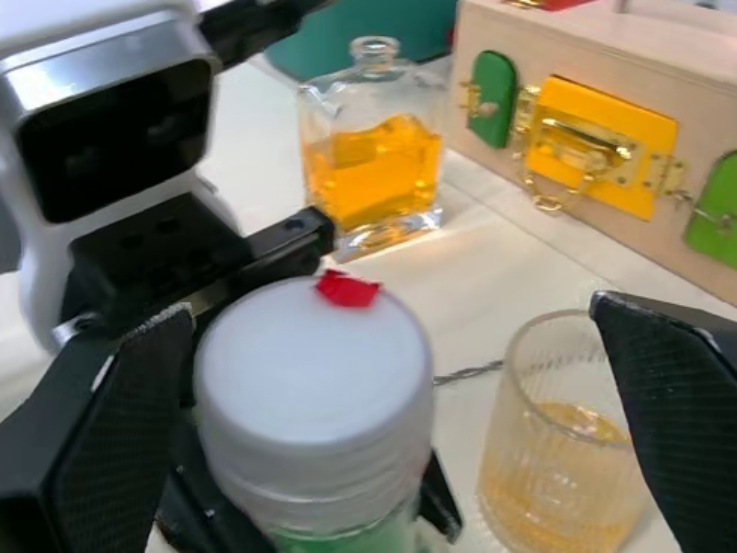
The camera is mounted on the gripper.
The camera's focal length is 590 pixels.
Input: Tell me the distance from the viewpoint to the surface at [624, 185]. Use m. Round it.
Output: Depth: 0.41 metres.
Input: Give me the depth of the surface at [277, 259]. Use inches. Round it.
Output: It's 6 inches away.
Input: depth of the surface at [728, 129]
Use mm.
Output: Its depth is about 344 millimetres.
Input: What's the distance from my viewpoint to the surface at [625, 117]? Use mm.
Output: 389 millimetres.
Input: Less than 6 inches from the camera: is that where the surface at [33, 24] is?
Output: Yes.
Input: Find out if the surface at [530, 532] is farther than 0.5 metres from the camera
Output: No.
